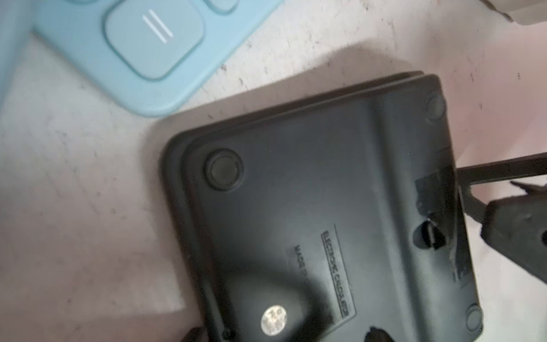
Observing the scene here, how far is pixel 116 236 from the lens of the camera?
3.37 inches

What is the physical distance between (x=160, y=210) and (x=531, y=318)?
0.331 m

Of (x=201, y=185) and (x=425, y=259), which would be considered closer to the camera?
(x=201, y=185)

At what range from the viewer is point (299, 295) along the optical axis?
99 mm

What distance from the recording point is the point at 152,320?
9.0 cm

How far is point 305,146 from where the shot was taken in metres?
0.100

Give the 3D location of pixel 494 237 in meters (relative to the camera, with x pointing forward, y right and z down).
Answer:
(0.112, 0.087, 0.024)

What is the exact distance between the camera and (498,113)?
0.726ft

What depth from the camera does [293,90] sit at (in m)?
0.119

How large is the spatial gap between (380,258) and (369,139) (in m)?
0.043

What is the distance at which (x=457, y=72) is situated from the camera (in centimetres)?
18.8

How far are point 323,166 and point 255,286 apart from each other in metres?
0.044

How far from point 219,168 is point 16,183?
49mm

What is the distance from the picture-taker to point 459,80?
190mm

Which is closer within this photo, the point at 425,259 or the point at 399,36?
the point at 425,259

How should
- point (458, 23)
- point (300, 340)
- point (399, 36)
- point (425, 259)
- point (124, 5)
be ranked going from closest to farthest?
point (124, 5) < point (300, 340) < point (425, 259) < point (399, 36) < point (458, 23)

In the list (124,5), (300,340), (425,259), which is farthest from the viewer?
(425,259)

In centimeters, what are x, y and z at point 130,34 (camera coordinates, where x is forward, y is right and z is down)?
(7.5, -3.5, -3.1)

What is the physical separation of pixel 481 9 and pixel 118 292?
0.876 ft

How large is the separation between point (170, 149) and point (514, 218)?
0.126m

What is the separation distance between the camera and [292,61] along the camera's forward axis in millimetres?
118

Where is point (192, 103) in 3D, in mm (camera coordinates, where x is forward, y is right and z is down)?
(97, -26, -20)

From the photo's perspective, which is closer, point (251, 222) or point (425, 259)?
point (251, 222)
